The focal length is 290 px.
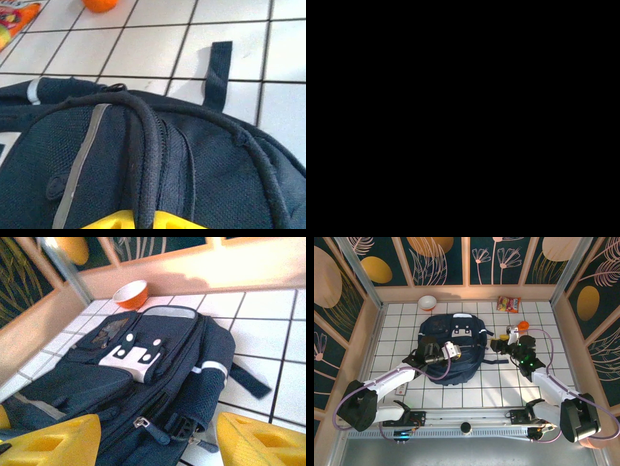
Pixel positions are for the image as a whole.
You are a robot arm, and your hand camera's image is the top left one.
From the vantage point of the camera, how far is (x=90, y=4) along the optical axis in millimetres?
466

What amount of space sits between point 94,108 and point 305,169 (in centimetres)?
10.4

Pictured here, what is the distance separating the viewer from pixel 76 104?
15.4 cm

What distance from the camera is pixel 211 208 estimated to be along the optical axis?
0.104m

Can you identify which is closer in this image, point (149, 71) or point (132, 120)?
point (132, 120)

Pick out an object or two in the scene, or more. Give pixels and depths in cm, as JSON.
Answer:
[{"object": "dark top strap", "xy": [145, 158], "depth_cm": 9.4}]

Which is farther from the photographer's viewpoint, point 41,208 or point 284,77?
point 284,77

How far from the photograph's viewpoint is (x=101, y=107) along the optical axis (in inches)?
5.35

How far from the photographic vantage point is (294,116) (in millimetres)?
277

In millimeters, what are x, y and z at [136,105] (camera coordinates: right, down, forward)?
(-7, -4, 117)

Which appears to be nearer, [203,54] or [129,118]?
[129,118]

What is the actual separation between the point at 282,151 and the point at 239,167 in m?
0.038

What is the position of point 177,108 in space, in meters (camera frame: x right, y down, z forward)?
(0.013, -0.003, 0.155)

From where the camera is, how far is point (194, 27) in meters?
0.393

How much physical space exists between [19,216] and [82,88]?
157mm

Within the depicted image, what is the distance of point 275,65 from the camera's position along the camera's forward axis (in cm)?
32.0

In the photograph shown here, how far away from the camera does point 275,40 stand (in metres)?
0.342

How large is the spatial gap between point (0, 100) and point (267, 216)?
0.958 ft
